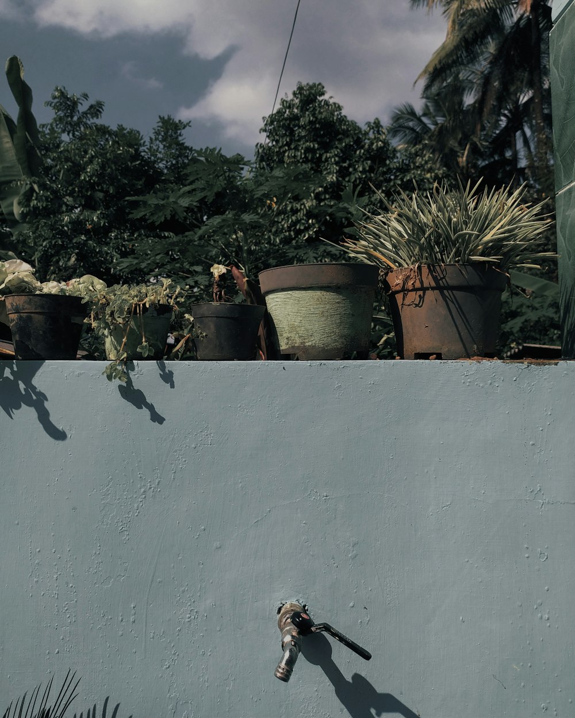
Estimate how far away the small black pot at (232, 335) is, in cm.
221.5
